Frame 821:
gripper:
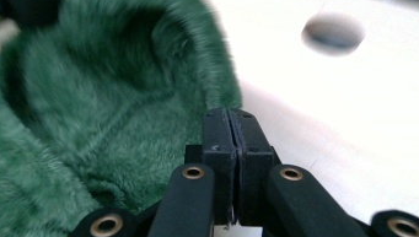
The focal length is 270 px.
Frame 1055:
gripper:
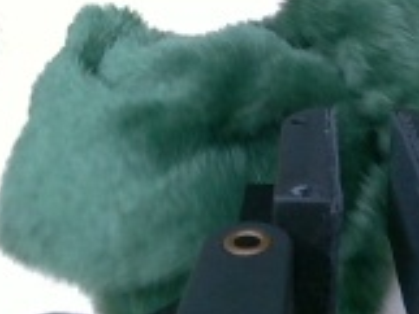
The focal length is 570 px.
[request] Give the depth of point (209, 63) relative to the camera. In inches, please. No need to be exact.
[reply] roughly 5in
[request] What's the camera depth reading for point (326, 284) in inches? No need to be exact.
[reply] roughly 3in
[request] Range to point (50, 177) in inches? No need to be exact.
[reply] roughly 5in
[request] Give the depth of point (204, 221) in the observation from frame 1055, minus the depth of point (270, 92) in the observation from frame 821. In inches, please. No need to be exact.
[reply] -4in
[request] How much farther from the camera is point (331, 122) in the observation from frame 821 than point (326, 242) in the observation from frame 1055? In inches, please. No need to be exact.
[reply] 4in
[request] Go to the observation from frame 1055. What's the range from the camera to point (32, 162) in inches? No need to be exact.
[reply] roughly 5in
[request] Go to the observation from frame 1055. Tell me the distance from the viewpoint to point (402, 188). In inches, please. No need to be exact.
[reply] roughly 3in
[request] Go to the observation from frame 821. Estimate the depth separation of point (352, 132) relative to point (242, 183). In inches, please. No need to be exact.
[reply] roughly 4in
